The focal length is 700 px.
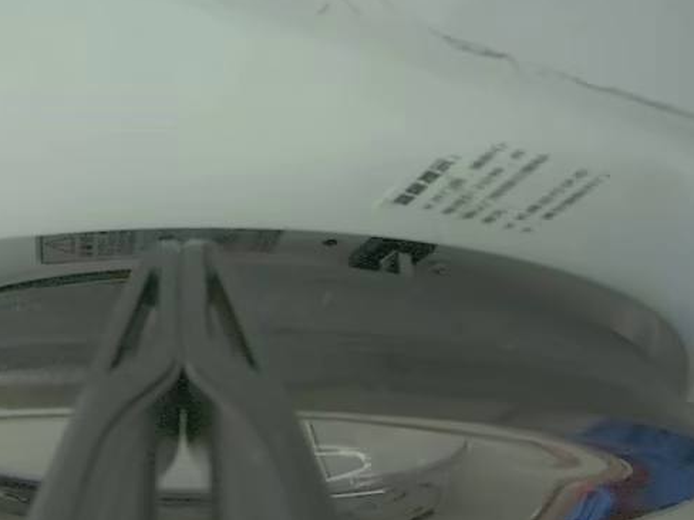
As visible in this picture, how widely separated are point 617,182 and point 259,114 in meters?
0.102

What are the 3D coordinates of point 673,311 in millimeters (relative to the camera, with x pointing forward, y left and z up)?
(289, -114, -18)

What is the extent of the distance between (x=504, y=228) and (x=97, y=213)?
116 mm

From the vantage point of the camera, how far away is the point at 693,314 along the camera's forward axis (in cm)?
29.6

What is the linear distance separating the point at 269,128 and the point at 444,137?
0.143ft

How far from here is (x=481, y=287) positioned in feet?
0.771

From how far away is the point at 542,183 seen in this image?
0.203 metres

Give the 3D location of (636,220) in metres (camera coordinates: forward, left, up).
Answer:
(0.228, -0.081, 0.012)

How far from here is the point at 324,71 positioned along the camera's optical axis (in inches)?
6.04

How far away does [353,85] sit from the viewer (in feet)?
0.522

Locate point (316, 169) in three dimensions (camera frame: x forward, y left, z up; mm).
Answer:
(181, 8, 23)

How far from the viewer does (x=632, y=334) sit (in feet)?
0.933

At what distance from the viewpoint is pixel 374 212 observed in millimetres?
201

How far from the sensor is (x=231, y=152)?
170mm

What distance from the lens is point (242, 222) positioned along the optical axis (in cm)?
19.4
